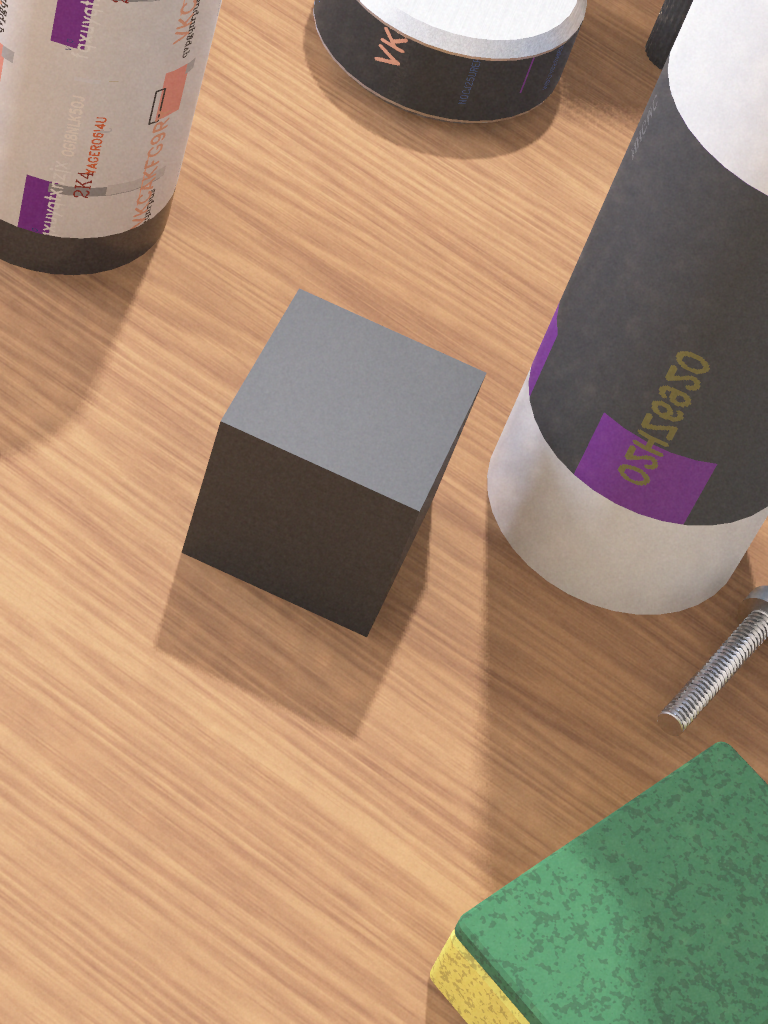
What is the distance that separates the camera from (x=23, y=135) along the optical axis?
0.612 meters

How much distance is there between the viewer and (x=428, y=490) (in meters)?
0.562

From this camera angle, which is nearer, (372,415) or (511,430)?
(372,415)

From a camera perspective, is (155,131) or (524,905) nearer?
(524,905)

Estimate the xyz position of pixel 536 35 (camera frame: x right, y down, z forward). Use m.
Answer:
(0.048, -0.149, 0.717)

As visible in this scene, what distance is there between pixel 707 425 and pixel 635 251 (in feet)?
0.160

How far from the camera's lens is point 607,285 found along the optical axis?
56.1 centimetres

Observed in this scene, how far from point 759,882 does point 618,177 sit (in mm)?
173

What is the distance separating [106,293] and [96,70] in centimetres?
7.8

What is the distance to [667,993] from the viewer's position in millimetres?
519

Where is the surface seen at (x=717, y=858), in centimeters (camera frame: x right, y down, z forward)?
(8.0, 8.3, 54.5)

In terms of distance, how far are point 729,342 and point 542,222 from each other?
18.3 centimetres

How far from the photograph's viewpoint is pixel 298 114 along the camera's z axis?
28.30 inches

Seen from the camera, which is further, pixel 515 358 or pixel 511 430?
pixel 515 358

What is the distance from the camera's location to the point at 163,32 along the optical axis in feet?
1.935

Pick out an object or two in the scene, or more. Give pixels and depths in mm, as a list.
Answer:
- bolt (719,664): 607 mm

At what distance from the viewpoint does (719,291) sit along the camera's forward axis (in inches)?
21.02

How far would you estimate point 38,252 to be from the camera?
2.110 ft
